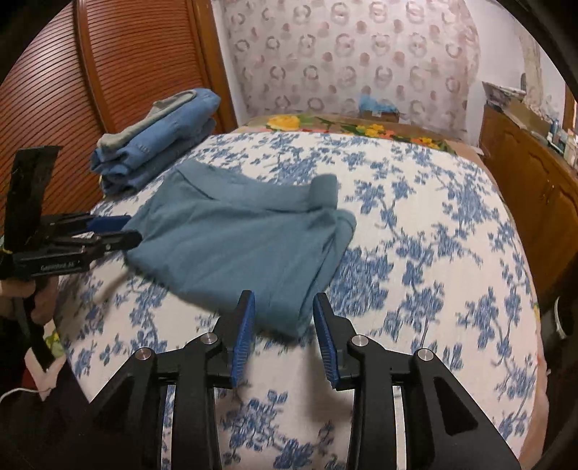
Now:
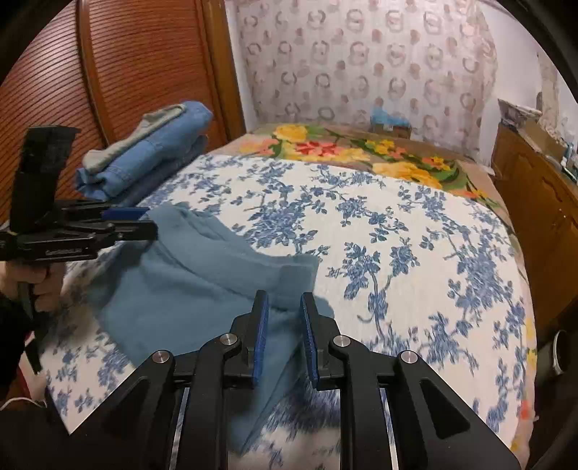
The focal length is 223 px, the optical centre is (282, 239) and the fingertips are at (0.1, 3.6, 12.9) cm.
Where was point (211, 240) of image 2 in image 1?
[242, 184]
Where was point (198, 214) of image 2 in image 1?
[223, 170]
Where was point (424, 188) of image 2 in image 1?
[413, 146]
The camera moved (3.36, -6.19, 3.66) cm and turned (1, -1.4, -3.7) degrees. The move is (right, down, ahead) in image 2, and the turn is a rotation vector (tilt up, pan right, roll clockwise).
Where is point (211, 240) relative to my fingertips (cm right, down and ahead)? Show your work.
In image 1: (242, 184)
Lens distortion: small
With the camera's turn undone = (242, 184) rotated by (-1, 1.4, 3.7) degrees = (251, 186)
Disparity in y = 186 − 240 = -54 px
Pixels from centre = 186 − 239 = -53 px
Depth = (focal length × move down − pixels from centre × move ahead) / disparity = (223 × (-6.19) − (-53) × 3.66) / (-54) = (-1380.37 − (-193.98)) / (-54) = -1186.39 / (-54) = 22.0 cm
Right of the camera ≈ -7.3 cm
Down from the camera ≈ 0.0 cm
Offset = (right, down, depth) − fingertips = (-7.3, 0.0, 22.0) − (0.1, 3.6, 12.9) = (-7.4, -3.6, 9.1) cm
Between the fingers? no
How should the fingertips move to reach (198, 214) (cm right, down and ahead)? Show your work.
In image 1: (223, 170)
Lens distortion: too large to triangulate
Depth ≈ 25.7 cm
Right of the camera ≈ -10.3 cm
Down from the camera ≈ -3.1 cm
Offset = (right, down, depth) − fingertips = (-10.3, -3.1, 25.7) − (0.1, 3.6, 12.9) = (-10.4, -6.7, 12.8) cm
Between the fingers? no
